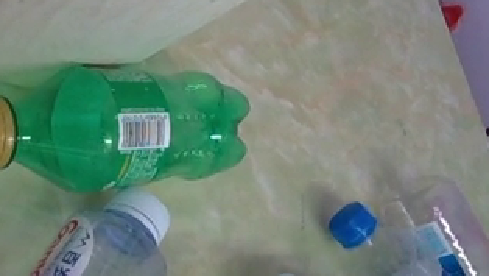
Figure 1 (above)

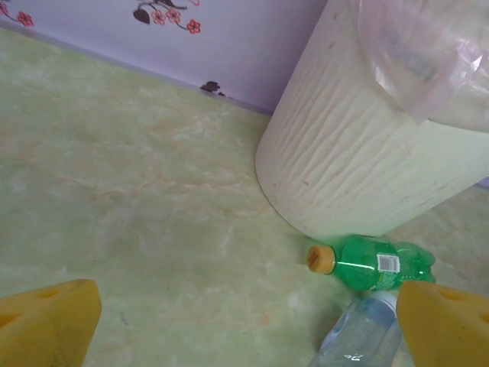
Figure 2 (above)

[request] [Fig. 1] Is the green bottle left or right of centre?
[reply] left
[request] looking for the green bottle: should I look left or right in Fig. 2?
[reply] right
